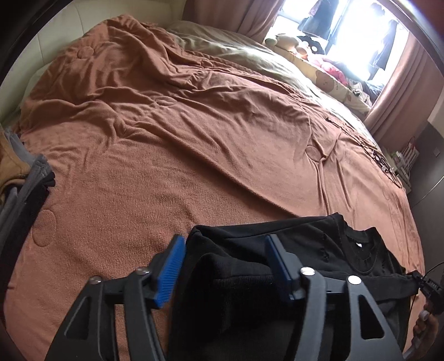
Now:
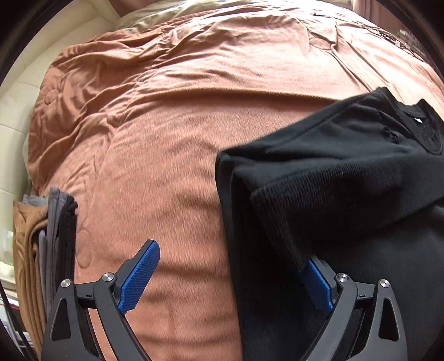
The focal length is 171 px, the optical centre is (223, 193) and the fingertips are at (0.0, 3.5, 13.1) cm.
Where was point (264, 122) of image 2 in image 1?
[234, 212]
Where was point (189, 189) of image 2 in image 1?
[161, 238]
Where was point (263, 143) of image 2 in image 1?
[226, 232]
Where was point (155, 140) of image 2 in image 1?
[147, 178]
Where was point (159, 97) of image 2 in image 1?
[166, 138]
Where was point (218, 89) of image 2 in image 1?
[213, 164]
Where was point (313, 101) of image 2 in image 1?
[277, 210]
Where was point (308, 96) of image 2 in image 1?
[275, 205]
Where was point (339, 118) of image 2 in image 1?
[289, 231]
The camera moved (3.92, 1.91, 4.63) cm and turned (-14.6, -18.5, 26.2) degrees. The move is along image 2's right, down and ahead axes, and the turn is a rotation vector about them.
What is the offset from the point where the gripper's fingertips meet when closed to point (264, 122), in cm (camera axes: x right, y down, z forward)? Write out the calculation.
Match in image 1: (234, 212)
Lens distortion: too large to triangulate
Depth ≈ 16.2 cm
Right of the camera ≈ 4.2 cm
Down from the camera ≈ -7.3 cm
From the fingertips = (right, down, depth) − fingertips = (4.2, -7.3, 16.2) − (0.0, 3.5, 13.1) = (4.2, -10.8, 3.1) cm
Between the fingers? no
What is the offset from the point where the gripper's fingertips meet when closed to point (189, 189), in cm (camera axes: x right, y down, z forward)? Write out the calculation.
Match in image 1: (161, 238)
Lens distortion: small
With the camera's turn undone = (161, 238) rotated by (14.6, 18.5, -26.2) degrees = (233, 202)
Parallax in x = 233 − 189 = 44 px
Pixels from centre = 233 − 223 = 10 px
Depth = (focal length × move right − pixels from centre × move ahead) ÷ parallax = (171 × 3.92 − 10 × 4.63) ÷ 44 = (670.32 − 46.3) ÷ 44 = 624.02 ÷ 44 = 14.2 cm
Right of the camera = (x − centre x) × depth ÷ focal length = (189 − 223) × 14.2 ÷ 171 = -2.8 cm
Down from the camera = (y − centre y) × depth ÷ focal length = (189 − 193) × 14.2 ÷ 171 = -0.3 cm
From the fingertips = (right, down, depth) − fingertips = (-2.8, -0.3, 14.2) − (0.0, 3.5, 13.1) = (-2.8, -3.8, 1.1) cm
Between the fingers? no
